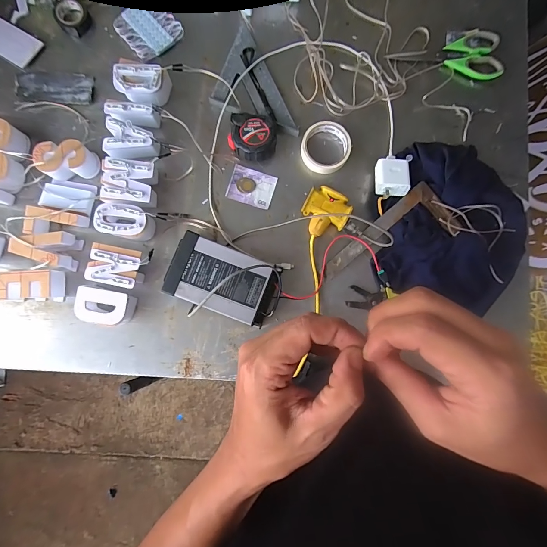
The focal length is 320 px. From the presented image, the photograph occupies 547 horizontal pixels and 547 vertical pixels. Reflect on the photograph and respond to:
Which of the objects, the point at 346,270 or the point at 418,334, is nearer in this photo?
the point at 418,334

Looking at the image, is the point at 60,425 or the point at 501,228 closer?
the point at 501,228

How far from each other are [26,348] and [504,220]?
2.864ft

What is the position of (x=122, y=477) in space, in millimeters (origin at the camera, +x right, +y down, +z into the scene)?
(-588, 796, 1248)

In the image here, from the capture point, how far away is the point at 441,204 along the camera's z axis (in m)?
0.568

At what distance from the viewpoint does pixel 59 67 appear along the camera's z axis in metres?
0.610

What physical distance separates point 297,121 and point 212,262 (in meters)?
0.328

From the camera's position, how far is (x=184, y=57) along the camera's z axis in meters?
0.628

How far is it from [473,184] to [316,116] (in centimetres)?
31.7

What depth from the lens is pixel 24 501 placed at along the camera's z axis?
130.7cm

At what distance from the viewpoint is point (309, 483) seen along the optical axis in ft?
0.816

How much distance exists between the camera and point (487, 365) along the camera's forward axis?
15.9 centimetres

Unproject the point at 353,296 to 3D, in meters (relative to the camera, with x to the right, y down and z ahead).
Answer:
(0.144, 0.042, 0.578)

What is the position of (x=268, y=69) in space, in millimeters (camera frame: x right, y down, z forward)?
(-10, -394, 618)

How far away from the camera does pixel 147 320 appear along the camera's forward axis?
574 millimetres

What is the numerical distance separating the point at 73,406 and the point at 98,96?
117.9cm

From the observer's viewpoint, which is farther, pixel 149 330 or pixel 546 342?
pixel 546 342

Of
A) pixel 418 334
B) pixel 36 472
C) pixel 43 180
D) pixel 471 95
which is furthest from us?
pixel 36 472

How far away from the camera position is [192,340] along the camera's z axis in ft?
1.873

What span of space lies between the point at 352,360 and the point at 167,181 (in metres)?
0.531

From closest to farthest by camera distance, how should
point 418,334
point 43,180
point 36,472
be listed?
point 418,334 < point 43,180 < point 36,472

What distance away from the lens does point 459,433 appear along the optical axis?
0.181 meters

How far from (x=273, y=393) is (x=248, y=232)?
0.426 metres
